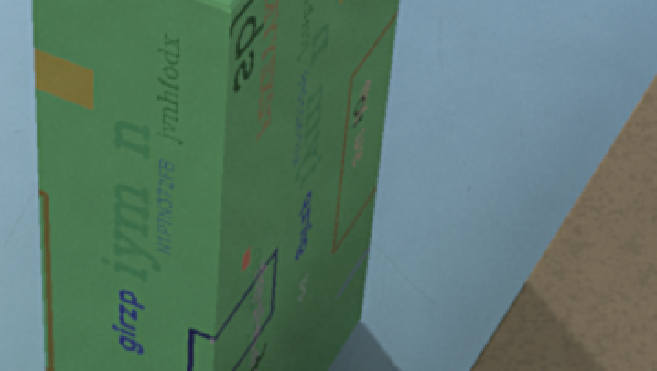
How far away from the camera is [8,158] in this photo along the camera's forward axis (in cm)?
59.8

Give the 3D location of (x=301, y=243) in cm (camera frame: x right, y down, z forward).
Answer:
(-0.6, 1.3, 48.3)

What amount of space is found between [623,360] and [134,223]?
0.110 metres

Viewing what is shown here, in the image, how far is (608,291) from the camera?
1.566ft

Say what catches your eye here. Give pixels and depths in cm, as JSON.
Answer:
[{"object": "box", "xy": [216, 119], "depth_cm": 40.4}]

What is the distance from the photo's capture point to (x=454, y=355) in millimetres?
559

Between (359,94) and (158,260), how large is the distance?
71 millimetres

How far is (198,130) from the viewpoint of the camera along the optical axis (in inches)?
16.06

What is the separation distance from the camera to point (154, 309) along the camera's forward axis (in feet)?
1.476

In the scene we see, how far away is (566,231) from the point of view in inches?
19.28

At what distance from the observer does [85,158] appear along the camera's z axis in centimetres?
42.8

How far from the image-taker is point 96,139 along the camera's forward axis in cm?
42.3

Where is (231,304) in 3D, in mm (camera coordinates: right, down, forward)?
(-20, 25, 450)
